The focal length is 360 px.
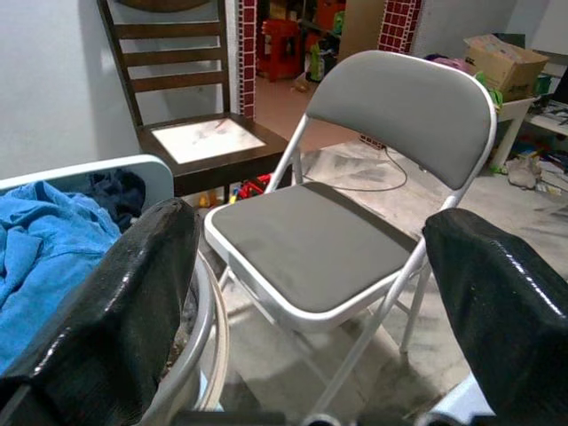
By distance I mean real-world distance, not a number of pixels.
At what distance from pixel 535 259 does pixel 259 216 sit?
79.0cm

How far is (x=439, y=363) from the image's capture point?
3.458 feet

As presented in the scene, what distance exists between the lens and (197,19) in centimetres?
122.5

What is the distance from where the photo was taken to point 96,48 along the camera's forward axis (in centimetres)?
110.3

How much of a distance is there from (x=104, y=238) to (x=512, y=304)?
1.374 feet

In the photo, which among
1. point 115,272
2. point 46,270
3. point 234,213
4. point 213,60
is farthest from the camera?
point 213,60

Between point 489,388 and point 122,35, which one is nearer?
point 489,388

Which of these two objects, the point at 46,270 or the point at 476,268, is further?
the point at 46,270

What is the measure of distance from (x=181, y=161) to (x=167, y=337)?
0.972m

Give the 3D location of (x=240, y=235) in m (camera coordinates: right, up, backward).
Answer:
(-0.101, -0.051, -0.784)

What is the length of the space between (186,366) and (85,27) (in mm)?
1131

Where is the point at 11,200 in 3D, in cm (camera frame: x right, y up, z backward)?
(-31.0, 1.4, -39.5)

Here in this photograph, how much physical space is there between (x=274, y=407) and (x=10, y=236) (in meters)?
0.815

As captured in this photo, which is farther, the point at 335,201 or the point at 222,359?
the point at 335,201

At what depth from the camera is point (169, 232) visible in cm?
8.1

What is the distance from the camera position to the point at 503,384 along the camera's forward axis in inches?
2.77

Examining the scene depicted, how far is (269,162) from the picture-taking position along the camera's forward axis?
1.081 m

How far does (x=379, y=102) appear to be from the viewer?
0.808 metres

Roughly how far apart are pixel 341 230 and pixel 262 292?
0.858 ft

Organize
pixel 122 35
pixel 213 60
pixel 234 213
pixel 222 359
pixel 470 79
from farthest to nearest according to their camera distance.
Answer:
pixel 213 60 → pixel 122 35 → pixel 234 213 → pixel 470 79 → pixel 222 359

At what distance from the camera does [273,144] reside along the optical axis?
3.694 feet

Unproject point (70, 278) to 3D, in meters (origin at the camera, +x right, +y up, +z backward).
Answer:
(-0.184, -0.056, -0.301)

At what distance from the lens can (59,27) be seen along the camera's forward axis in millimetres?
1025
